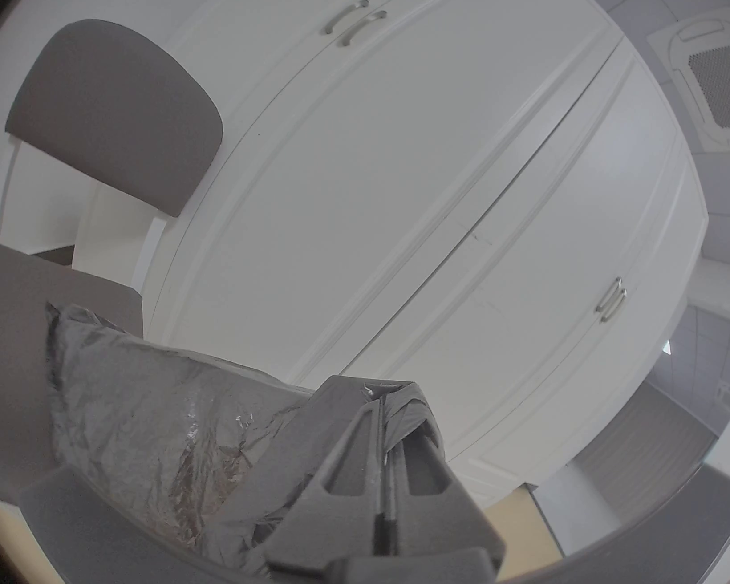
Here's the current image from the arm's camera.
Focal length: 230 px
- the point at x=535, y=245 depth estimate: 35.1cm
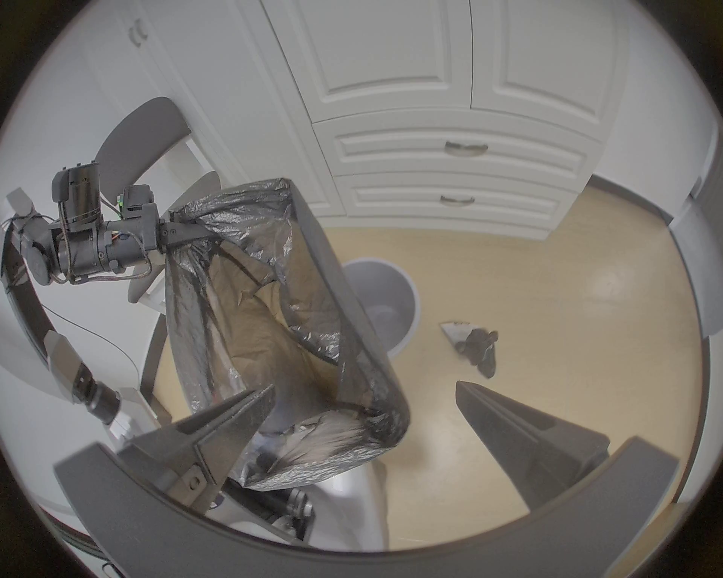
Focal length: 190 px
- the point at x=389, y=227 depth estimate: 76.1cm
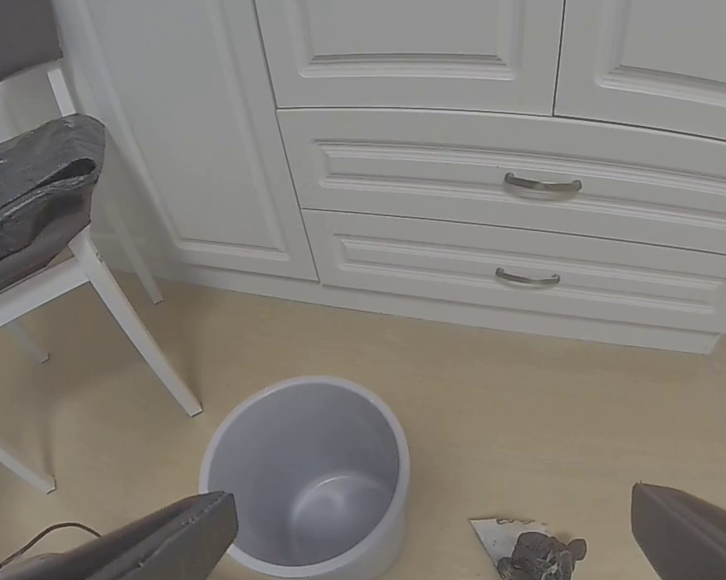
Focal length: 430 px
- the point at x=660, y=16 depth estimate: 36.1cm
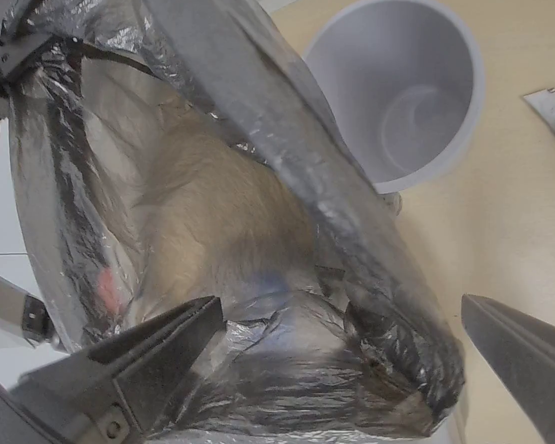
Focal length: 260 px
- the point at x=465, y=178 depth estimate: 35.7cm
